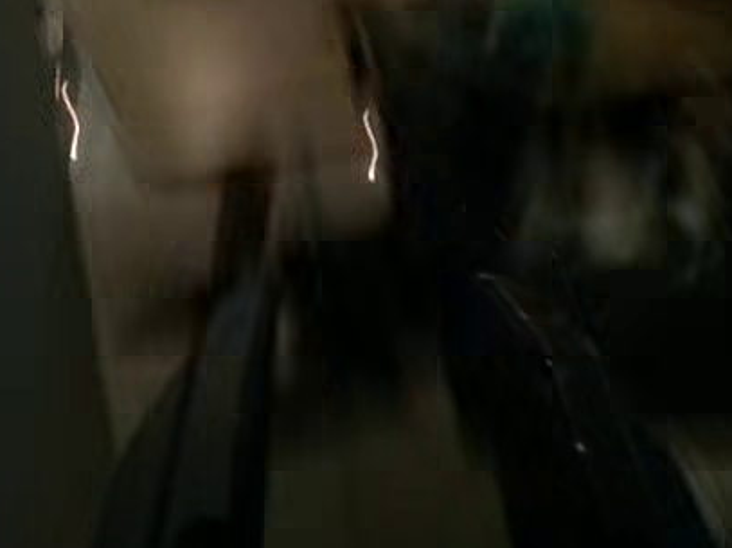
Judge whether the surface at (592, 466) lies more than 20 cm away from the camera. Nope
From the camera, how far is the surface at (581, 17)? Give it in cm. 83.7 cm
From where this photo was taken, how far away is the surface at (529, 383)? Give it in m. 0.087 m
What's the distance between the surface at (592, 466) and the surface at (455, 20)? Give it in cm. 83.6 cm
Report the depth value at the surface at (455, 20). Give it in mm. 842 mm
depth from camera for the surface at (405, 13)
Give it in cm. 84.6 cm
